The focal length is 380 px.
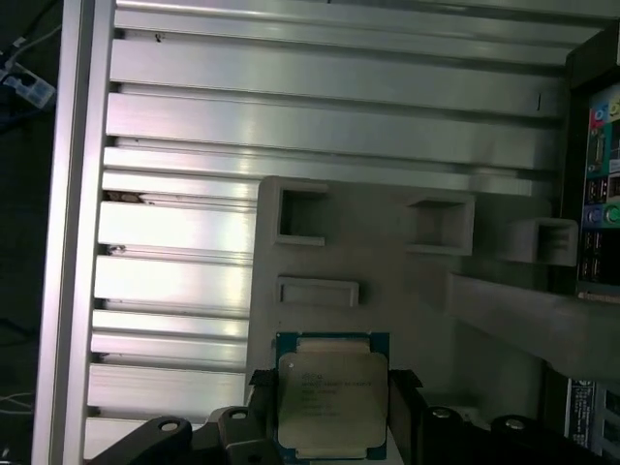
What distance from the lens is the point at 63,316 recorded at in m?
0.277

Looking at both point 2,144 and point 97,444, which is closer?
point 97,444

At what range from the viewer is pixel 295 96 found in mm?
282

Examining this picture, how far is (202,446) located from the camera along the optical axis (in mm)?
100

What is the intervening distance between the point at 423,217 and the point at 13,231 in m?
1.217

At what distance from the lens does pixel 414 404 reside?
12.0 cm

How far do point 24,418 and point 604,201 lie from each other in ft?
4.647

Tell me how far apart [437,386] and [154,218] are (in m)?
0.241

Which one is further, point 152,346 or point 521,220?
point 152,346

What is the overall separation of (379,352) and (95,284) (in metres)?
0.225

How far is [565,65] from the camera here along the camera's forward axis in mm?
286

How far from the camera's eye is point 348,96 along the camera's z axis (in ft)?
0.928

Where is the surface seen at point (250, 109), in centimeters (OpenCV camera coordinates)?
(-4.4, -9.3, 28.0)

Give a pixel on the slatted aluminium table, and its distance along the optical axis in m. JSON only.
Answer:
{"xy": [291, 126], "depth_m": 0.282}

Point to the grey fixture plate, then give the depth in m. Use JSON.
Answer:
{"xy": [387, 281], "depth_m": 0.277}

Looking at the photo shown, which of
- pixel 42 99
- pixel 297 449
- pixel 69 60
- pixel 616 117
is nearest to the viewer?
pixel 297 449

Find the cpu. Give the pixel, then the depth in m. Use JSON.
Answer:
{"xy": [331, 397], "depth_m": 0.143}

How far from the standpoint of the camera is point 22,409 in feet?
3.553

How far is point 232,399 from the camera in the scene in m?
0.281

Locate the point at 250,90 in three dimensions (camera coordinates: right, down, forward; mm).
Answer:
(-44, -108, 280)
